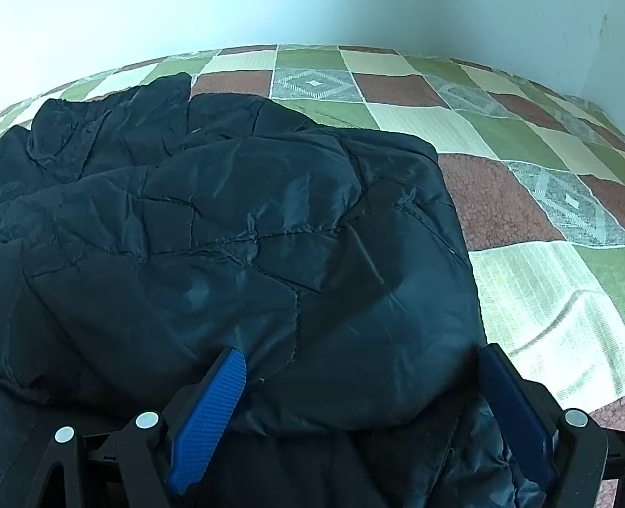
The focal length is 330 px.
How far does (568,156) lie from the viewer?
274 mm

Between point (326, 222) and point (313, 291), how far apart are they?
0.033m

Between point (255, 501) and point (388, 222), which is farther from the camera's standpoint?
point (388, 222)

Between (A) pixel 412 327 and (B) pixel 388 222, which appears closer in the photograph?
(A) pixel 412 327

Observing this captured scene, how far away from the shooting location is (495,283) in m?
0.154

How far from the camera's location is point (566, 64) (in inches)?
19.53

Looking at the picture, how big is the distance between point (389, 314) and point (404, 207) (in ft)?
0.173

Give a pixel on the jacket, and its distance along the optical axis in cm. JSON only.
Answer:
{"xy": [229, 236], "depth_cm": 14.3}

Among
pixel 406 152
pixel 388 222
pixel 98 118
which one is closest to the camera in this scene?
pixel 388 222

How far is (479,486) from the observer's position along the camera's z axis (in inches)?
2.90

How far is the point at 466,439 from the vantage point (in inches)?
3.36

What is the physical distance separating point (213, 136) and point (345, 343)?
17.0 centimetres

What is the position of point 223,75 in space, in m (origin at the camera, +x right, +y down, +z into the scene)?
(-0.120, -0.224, 0.369)

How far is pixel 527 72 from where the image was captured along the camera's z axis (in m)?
0.525

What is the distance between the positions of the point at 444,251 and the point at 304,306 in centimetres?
6.0

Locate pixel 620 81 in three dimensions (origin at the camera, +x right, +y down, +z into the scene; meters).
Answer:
(0.667, -0.408, 0.419)

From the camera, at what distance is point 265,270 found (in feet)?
0.432

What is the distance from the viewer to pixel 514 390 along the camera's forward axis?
7.3cm
